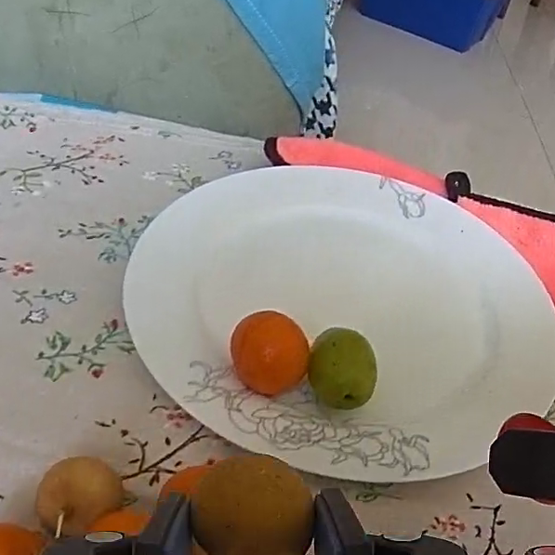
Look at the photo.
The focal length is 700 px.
toward the brown fruit near x=250, y=509, the camera-relative depth direction for the white plate near x=456, y=316: closer
The white plate near x=456, y=316 sits, compared with the brown fruit near x=250, y=509, to the right in the photo.
Measured against the orange fruit near x=270, y=350, the white plate near x=456, y=316 falls to the right in the image.
the orange fruit near x=270, y=350 is the destination; in depth from the camera, the brown fruit near x=250, y=509 goes farther
Vertical direction of the brown fruit near x=250, y=509 from the orange fruit near x=270, y=350 in the frame: down
